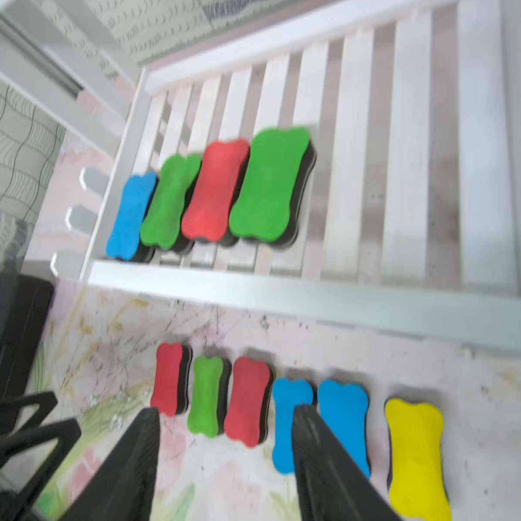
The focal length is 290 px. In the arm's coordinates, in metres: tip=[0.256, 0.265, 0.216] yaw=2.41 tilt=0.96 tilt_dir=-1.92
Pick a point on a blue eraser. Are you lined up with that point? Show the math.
Blue eraser: pixel (344, 400)
Where the gripper would land, going straight down: (328, 401)
Offset right in the picture ~ 0.013 m
Offset up in the picture ~ 0.001 m
Picture right, in the arm's axes = (cos(yaw), sin(yaw)) = (cos(2.41), sin(2.41)) = (-0.744, 0.668)
Picture up, in the arm's axes = (-sin(yaw), cos(yaw)) = (-0.668, -0.744)
Move = offset right * picture right + offset up * picture up = 0.013 * (-0.744, 0.668) + 0.001 * (-0.668, -0.744) = (-0.010, 0.008) m
Goal = tip + move = (0.256, 0.265) + (-0.010, 0.008) = (0.246, 0.273) m
Length of the move = sqrt((-0.010)**2 + 0.008**2) = 0.013 m
Lined up (within 0.02 m)? 0.013 < 0.02, so yes
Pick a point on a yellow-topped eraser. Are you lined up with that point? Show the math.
Yellow-topped eraser: pixel (416, 420)
Where the gripper would land, going straight down: (328, 401)
Offset right in the picture ~ 0.061 m
Offset up in the picture ~ -0.011 m
Picture right, in the arm's axes = (cos(yaw), sin(yaw)) = (cos(2.41), sin(2.41)) = (-0.744, 0.668)
Picture up, in the arm's axes = (-sin(yaw), cos(yaw)) = (-0.668, -0.744)
Move = offset right * picture right + offset up * picture up = 0.061 * (-0.744, 0.668) + (-0.011) * (-0.668, -0.744) = (-0.038, 0.049) m
Goal = tip + move = (0.256, 0.265) + (-0.038, 0.049) = (0.218, 0.314) m
Length of the move = sqrt((-0.038)**2 + 0.049**2) = 0.062 m
Lined up (within 0.02 m)? 0.062 >= 0.02, so no
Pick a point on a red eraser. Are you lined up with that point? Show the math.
Red eraser: pixel (245, 424)
Where the gripper would land, going straight down: (328, 401)
Offset right in the picture ~ -0.078 m
Offset up in the picture ~ -0.020 m
Picture right, in the arm's axes = (cos(yaw), sin(yaw)) = (cos(2.41), sin(2.41)) = (-0.744, 0.668)
Picture up, in the arm's axes = (-sin(yaw), cos(yaw)) = (-0.668, -0.744)
Move = offset right * picture right + offset up * picture up = -0.078 * (-0.744, 0.668) + (-0.020) * (-0.668, -0.744) = (0.071, -0.037) m
Goal = tip + move = (0.256, 0.265) + (0.071, -0.037) = (0.327, 0.228) m
Length of the move = sqrt(0.071**2 + (-0.037)**2) = 0.080 m
Lined up (within 0.02 m)? 0.080 >= 0.02, so no
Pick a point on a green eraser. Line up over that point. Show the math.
Green eraser: pixel (179, 172)
Where the gripper would land, going straight down: (328, 401)
Offset right in the picture ~ -0.065 m
Offset up in the picture ~ 0.149 m
Picture right, in the arm's axes = (cos(yaw), sin(yaw)) = (cos(2.41), sin(2.41)) = (-0.744, 0.668)
Picture up, in the arm's axes = (-sin(yaw), cos(yaw)) = (-0.668, -0.744)
Move = offset right * picture right + offset up * picture up = -0.065 * (-0.744, 0.668) + 0.149 * (-0.668, -0.744) = (-0.051, -0.154) m
Goal = tip + move = (0.256, 0.265) + (-0.051, -0.154) = (0.205, 0.111) m
Length of the move = sqrt((-0.051)**2 + (-0.154)**2) = 0.162 m
Already lined up (within 0.02 m)? 0.162 >= 0.02, so no
